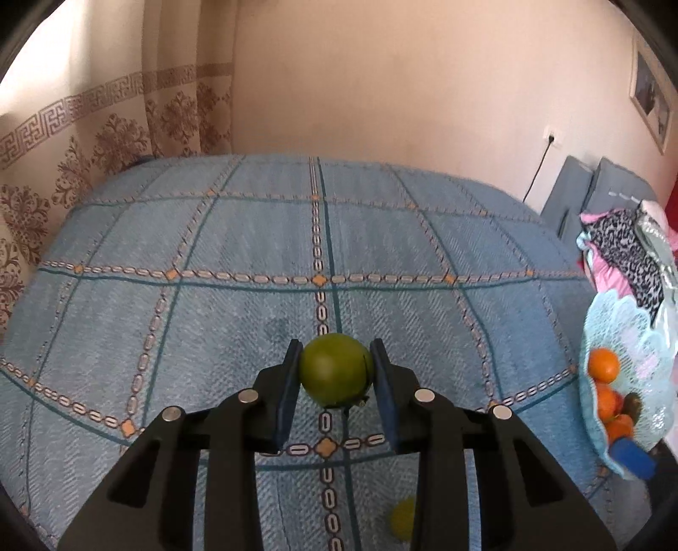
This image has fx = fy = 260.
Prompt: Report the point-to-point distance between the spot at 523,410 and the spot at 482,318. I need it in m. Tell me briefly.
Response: Roughly 0.094 meters.

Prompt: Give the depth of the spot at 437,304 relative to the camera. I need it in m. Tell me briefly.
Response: About 0.215 meters.

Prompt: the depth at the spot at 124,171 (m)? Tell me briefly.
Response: I'd say 0.322 meters.

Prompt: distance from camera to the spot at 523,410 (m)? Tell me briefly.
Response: It's about 0.149 meters away.

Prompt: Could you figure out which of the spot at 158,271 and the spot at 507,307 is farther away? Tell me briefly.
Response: The spot at 507,307 is further.

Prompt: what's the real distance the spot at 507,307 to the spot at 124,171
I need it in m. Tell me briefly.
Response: About 0.605 meters, straight-line.

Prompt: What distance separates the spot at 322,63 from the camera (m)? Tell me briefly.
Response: Its depth is about 0.714 meters.

